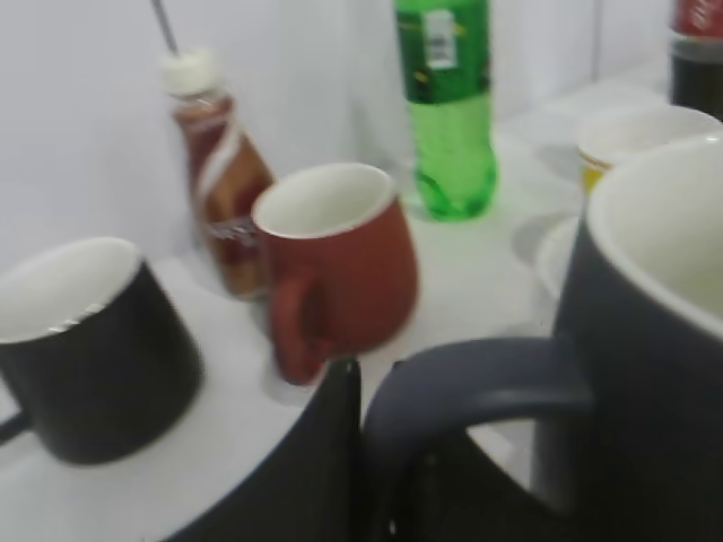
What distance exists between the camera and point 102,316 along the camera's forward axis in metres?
0.25

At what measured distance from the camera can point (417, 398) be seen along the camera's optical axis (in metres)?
0.08

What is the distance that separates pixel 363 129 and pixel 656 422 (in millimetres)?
433

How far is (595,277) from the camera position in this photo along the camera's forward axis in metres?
0.08

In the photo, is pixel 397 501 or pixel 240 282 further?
pixel 240 282

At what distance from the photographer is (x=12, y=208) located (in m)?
0.38

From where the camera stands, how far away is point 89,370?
257mm

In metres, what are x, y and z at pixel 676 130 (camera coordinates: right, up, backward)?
(0.174, 0.067, -0.310)

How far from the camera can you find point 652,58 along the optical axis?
1.982 feet

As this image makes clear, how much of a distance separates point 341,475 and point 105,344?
21.5cm

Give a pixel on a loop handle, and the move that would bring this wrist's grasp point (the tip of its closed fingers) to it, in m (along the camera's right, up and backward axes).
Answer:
(475, 390), offset (0.013, 0.016, 0.043)

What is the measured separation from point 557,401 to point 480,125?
321 mm

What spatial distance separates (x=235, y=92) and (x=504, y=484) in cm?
39.2

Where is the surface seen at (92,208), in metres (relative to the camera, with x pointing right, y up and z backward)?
(-0.194, 0.031, -0.403)

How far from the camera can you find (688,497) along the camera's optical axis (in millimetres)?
70

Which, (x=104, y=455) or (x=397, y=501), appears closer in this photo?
(x=397, y=501)

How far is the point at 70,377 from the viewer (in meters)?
0.26

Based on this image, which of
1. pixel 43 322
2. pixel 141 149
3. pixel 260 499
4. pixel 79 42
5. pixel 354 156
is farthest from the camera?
pixel 354 156
